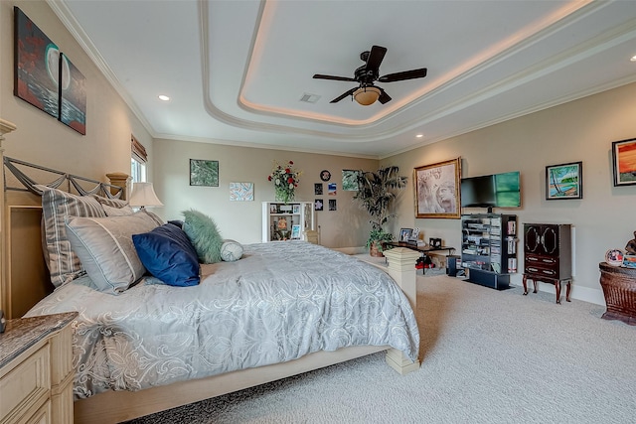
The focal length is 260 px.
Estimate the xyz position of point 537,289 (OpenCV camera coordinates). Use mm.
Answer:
(2965, 1049, 3488)

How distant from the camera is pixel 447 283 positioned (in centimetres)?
393

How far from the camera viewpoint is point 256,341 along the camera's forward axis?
54.2 inches

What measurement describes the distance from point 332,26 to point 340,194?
4137 millimetres

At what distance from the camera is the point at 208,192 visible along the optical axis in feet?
16.3

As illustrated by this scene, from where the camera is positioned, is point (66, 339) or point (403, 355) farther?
point (403, 355)

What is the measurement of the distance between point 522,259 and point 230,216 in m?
4.92

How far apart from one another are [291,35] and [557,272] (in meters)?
3.98

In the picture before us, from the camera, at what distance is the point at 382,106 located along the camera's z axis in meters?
4.08

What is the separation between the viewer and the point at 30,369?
2.35 feet

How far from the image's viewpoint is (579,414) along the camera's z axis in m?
1.41

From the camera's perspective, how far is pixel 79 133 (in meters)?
1.99

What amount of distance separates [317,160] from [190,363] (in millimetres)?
5098

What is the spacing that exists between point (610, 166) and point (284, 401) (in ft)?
13.6

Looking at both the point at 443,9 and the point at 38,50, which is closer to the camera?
the point at 38,50

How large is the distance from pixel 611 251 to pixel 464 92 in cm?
233

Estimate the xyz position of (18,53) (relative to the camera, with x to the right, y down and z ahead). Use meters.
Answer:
(-1.58, -0.84, 1.36)

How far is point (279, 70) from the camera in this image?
9.75 feet

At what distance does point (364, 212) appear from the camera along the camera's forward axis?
6430 mm

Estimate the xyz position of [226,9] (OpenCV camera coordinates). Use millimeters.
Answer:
(-690, -1521, 1934)

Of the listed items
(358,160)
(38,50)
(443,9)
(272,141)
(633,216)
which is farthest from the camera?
(358,160)

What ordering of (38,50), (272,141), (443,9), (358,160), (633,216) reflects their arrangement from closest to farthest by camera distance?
1. (38,50)
2. (443,9)
3. (633,216)
4. (272,141)
5. (358,160)

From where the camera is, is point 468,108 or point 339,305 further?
point 468,108
